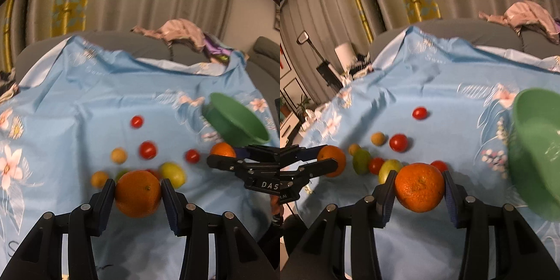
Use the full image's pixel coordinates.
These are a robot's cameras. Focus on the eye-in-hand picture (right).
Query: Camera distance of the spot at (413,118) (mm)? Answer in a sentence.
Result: From the viewpoint of this photo, the spot at (413,118) is 269 mm away.
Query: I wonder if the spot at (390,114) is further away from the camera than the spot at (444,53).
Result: No
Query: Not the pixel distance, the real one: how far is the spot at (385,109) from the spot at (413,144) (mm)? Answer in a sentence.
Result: From the spot at (385,109) to the spot at (413,144) it is 144 mm.
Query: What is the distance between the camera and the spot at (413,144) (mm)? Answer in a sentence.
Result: From the lens, the spot at (413,144) is about 225 mm away.
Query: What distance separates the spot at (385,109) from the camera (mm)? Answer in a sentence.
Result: In this image, the depth of the spot at (385,109) is roughly 316 mm.
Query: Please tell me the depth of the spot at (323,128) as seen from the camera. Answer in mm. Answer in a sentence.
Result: By my estimate, the spot at (323,128) is 345 mm from the camera.
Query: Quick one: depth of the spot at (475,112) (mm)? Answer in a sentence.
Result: In this image, the depth of the spot at (475,112) is roughly 240 mm.
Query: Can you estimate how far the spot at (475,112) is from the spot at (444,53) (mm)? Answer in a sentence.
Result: From the spot at (444,53) to the spot at (475,112) it is 352 mm.
